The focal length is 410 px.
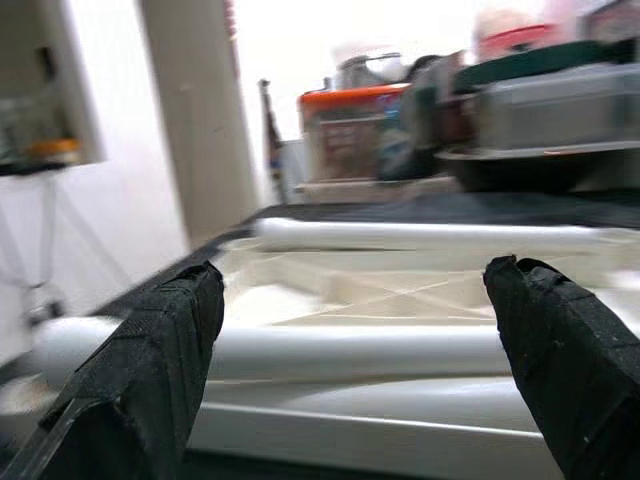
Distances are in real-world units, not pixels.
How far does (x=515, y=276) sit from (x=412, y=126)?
1.104m

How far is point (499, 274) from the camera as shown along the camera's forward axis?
0.321 ft

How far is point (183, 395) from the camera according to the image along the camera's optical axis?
78 millimetres

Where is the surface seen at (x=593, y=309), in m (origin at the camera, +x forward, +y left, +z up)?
(0.073, -0.050, -0.013)

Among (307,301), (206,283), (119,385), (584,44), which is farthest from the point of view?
(584,44)

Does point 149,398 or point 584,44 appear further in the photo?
point 584,44

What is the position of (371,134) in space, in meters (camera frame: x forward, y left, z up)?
(1.160, -0.152, 0.292)

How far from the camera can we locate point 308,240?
447 millimetres

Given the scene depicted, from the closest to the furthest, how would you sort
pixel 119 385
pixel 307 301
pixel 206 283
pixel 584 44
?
pixel 119 385 → pixel 206 283 → pixel 307 301 → pixel 584 44

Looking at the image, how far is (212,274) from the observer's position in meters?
0.100

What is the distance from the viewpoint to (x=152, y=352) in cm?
6.8

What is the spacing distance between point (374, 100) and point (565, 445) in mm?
1149

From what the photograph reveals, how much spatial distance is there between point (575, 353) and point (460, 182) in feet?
3.057

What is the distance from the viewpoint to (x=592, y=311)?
72 millimetres

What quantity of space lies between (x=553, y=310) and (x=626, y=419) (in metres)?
0.021

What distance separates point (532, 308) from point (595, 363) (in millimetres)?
19

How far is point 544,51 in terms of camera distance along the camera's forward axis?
33.35 inches

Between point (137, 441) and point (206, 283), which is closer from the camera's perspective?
point (137, 441)

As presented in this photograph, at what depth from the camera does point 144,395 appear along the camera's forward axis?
64 mm

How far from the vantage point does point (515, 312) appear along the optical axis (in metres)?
0.090

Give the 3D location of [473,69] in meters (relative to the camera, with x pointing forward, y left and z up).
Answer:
(0.905, -0.348, 0.375)

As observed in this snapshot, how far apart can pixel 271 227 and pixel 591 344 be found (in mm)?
412

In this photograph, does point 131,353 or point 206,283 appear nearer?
point 131,353
